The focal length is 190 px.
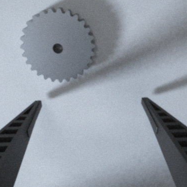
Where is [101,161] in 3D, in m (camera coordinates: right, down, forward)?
(0.008, 0.071, 0.206)

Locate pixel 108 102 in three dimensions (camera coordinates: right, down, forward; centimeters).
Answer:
(1.3, 0.8, 17.3)

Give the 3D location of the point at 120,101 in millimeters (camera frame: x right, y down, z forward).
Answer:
(24, 7, 173)

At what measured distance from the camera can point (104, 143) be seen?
0.195m

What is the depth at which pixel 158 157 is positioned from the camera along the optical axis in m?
0.206

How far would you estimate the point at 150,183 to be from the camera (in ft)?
0.735

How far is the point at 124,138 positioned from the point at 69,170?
70 mm

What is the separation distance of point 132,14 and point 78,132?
0.376 feet

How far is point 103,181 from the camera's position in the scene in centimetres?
22.0

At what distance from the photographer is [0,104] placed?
17.0 centimetres

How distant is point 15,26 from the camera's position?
0.141 meters

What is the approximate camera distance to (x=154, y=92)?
0.558 feet

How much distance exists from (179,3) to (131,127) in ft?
0.363

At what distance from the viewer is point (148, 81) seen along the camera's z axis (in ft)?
0.541

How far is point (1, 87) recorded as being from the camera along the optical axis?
0.535ft
